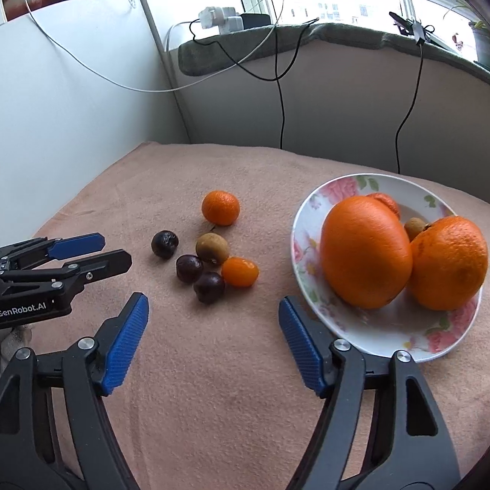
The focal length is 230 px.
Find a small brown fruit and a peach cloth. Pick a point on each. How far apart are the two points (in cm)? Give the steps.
Small brown fruit: pixel (210, 247), depth ≈ 19.4 cm
Peach cloth: pixel (213, 405), depth ≈ 12.2 cm
Gap in the image plane ≈ 10.1 cm
Depth gap = 19.4 − 12.2 = 7.2 cm
Total distance = √(gap in the image plane² + depth gap²) = √(10.1² + 7.2²) = 12.4 cm
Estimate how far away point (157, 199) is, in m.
0.300
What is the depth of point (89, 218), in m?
0.318
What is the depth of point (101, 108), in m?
0.358
